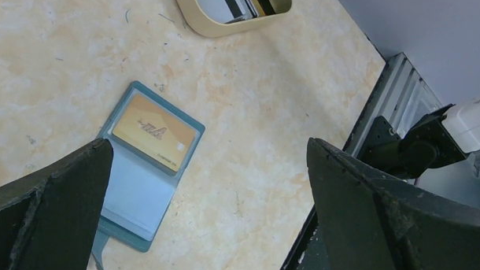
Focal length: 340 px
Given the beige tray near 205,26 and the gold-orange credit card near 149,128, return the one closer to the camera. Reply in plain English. Out of the beige tray near 205,26 and the gold-orange credit card near 149,128, closest to the camera is the gold-orange credit card.
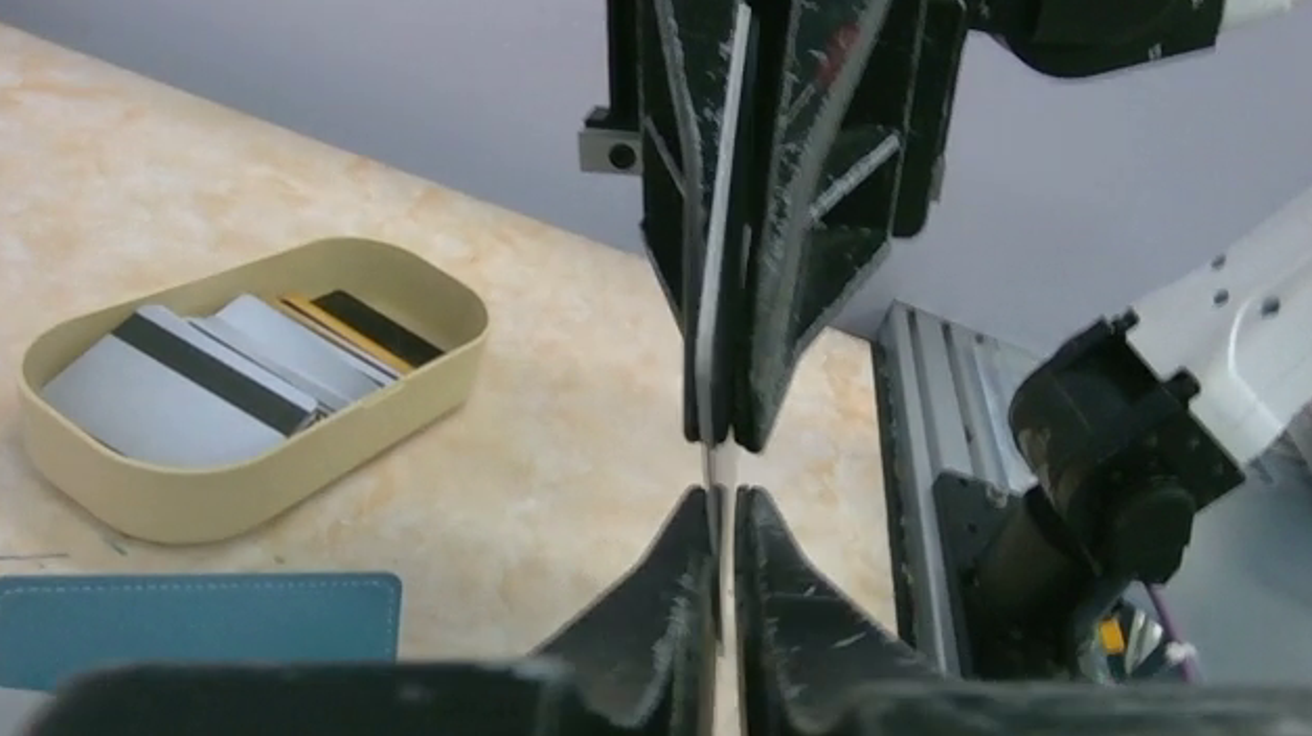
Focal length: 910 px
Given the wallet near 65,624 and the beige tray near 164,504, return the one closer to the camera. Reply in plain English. Out of the wallet near 65,624 and the beige tray near 164,504, closest to the camera is the wallet.
